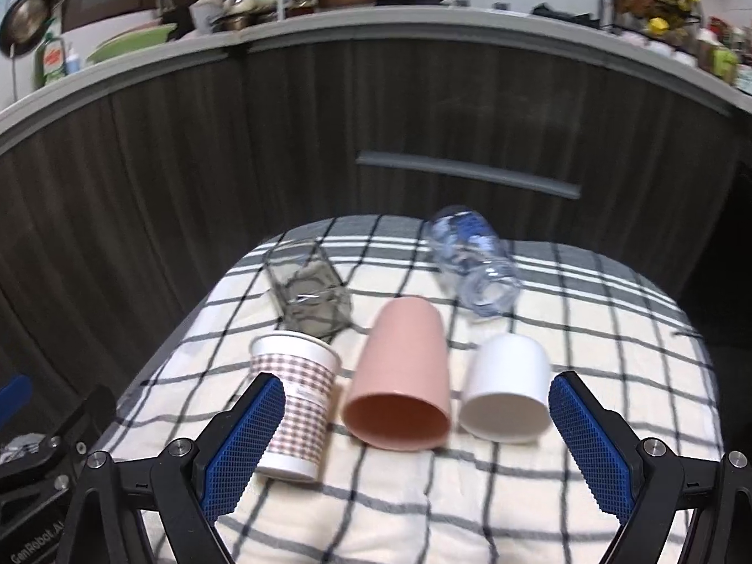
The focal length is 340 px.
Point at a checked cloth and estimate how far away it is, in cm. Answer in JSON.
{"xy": [474, 528], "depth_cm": 18.0}
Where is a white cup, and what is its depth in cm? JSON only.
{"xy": [505, 406], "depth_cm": 20.7}
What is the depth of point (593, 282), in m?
0.385
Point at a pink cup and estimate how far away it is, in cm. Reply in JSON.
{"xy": [397, 406], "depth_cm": 23.7}
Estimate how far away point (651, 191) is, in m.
0.678
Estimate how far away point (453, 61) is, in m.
0.647
